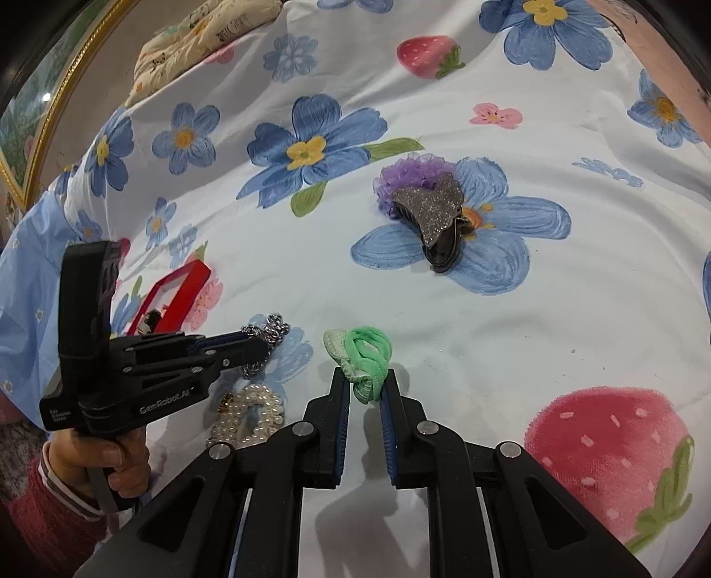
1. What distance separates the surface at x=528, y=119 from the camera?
10.5 inches
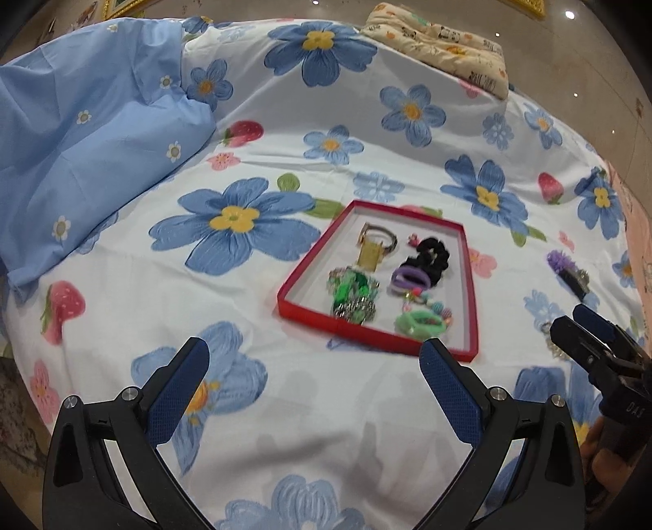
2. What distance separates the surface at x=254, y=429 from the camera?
5.1 inches
